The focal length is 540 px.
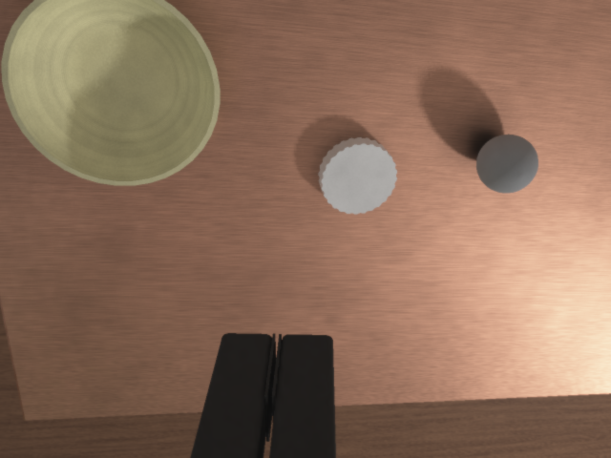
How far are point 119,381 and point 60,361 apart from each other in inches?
1.90

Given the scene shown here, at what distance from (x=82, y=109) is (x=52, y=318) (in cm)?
16.5

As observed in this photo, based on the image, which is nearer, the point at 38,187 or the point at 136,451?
the point at 38,187

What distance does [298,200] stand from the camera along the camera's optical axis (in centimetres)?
37.9

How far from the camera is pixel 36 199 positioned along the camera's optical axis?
34.8 centimetres

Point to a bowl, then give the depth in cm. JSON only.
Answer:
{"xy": [111, 87], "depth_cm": 31.6}

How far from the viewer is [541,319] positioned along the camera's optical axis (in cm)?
47.8

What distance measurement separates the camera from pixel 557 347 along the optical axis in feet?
1.643

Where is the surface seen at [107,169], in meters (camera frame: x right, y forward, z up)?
(-0.117, 0.319, 0.035)

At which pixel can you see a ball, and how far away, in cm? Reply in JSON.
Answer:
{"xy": [507, 163], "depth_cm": 34.8}

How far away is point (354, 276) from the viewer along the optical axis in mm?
420

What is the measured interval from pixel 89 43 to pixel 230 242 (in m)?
0.157

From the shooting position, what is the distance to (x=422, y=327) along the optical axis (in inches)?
18.11

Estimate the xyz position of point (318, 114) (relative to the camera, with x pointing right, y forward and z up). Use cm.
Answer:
(0.8, 34.9, 7.4)

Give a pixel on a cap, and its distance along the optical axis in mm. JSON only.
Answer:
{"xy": [357, 176], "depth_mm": 363}

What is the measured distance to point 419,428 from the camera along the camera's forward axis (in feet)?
5.260

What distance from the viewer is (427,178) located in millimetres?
386

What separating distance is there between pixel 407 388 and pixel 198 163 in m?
0.289

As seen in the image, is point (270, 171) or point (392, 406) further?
point (392, 406)

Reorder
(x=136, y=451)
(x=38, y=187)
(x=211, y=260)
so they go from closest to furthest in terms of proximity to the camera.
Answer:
(x=38, y=187)
(x=211, y=260)
(x=136, y=451)
